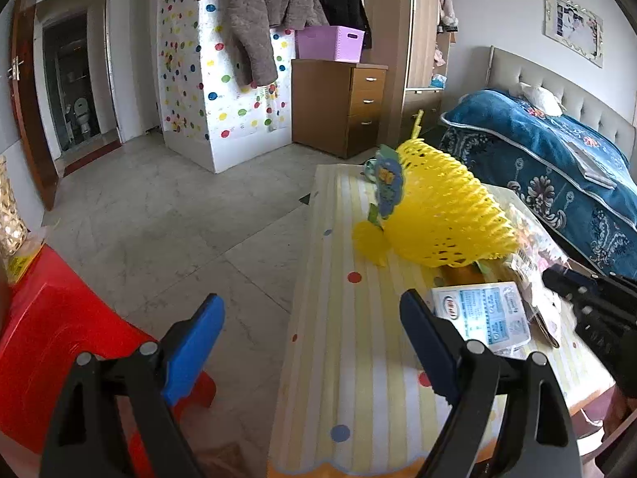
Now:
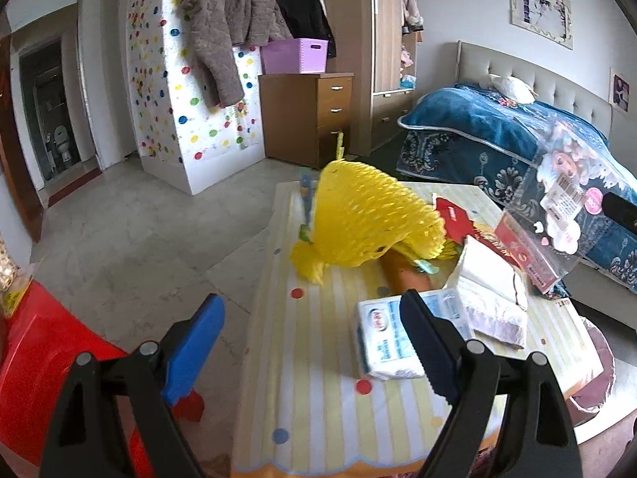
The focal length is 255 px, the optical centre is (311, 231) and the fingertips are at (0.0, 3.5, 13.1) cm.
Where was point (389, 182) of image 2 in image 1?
[468, 174]
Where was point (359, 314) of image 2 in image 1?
[434, 301]
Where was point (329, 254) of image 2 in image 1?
[402, 237]
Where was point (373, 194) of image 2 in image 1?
[454, 184]
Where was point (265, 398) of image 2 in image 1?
[322, 391]
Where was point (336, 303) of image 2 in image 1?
[395, 290]
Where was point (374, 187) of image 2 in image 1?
[455, 177]
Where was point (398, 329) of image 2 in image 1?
[466, 318]
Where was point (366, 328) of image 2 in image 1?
[442, 315]
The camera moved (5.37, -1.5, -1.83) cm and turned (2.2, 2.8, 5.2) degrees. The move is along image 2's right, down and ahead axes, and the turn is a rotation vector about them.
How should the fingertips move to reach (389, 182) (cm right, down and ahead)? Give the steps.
In image 1: (468, 174)
Lens distortion: too large to triangulate
Depth ~ 22.4 cm
Right of the camera ~ 7.2 cm
Down from the camera ~ -4.5 cm
Offset = (right, down, depth) - fingertips = (7.2, -4.5, 22.4) - (0.0, 3.5, 13.1) = (7.2, -8.0, 9.3) cm
If I closed now, would that point be between the fingertips? no
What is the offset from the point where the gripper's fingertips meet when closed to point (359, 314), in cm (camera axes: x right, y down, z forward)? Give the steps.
In image 1: (434, 301)
Lens distortion: too large to triangulate
Depth ~ 20.1 cm
Right of the camera ~ 4.0 cm
Down from the camera ~ 6.9 cm
Offset = (right, down, depth) - fingertips = (4.0, 6.9, 20.1) - (0.0, 3.5, 13.1) = (4.0, 3.4, 7.0) cm
If I closed now, would that point be between the fingertips? no
